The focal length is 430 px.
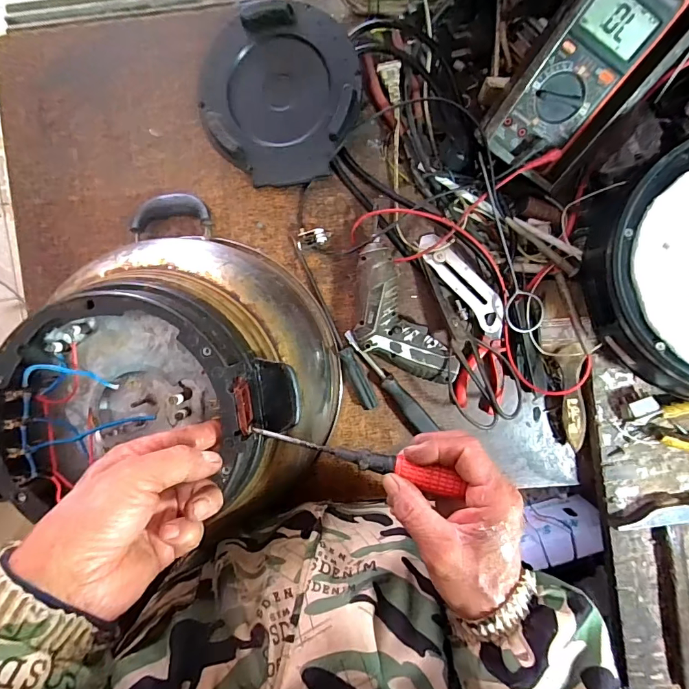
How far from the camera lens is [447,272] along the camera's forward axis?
1.649 ft

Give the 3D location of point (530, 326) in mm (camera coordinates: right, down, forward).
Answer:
(217, -21, 496)

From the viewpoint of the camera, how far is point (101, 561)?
0.233 meters

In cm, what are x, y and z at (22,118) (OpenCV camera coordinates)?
(-38.7, -27.2, 51.2)

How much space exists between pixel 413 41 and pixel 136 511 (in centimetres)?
54.6

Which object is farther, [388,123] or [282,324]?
[388,123]

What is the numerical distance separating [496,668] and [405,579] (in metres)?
0.094

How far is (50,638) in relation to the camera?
0.212 meters

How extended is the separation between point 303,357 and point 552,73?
374 millimetres

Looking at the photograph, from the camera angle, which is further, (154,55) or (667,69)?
(154,55)

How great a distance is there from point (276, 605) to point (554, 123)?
51.6 centimetres

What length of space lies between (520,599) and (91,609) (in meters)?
0.257

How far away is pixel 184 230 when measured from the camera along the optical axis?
1.704 ft

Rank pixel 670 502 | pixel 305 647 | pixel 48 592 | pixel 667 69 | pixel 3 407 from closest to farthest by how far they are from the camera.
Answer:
pixel 48 592, pixel 305 647, pixel 3 407, pixel 667 69, pixel 670 502

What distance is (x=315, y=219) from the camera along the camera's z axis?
1.677ft

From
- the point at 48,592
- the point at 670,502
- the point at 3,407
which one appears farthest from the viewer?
the point at 670,502

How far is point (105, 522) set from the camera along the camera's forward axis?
23.1 centimetres

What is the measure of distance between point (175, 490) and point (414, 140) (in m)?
0.437

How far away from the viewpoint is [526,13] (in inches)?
18.22

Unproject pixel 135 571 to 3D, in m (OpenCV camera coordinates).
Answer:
(-0.125, 0.136, 0.256)

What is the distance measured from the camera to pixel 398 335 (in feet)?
1.568

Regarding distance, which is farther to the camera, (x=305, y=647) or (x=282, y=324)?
(x=282, y=324)

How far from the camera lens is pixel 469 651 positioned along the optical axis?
0.920ft
